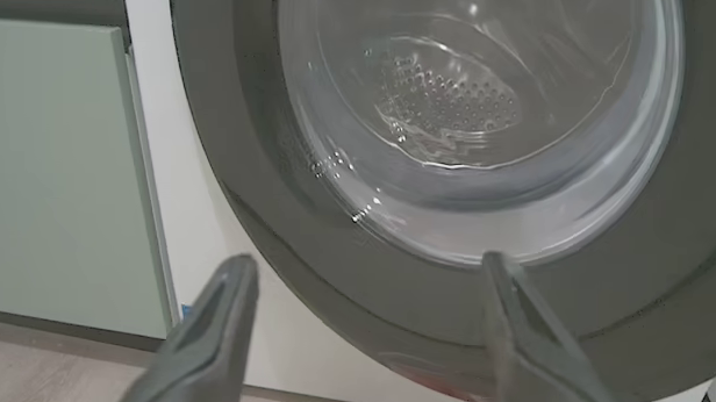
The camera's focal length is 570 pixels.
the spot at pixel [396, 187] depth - 22.1 inches
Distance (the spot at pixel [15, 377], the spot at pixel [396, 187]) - 24.3 inches
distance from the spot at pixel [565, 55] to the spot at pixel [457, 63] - 3.5 inches
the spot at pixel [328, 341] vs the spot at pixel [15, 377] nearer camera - the spot at pixel [328, 341]
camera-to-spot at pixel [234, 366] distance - 3.5 inches
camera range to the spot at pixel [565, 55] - 18.3 inches
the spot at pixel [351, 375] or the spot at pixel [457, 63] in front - the spot at pixel [457, 63]
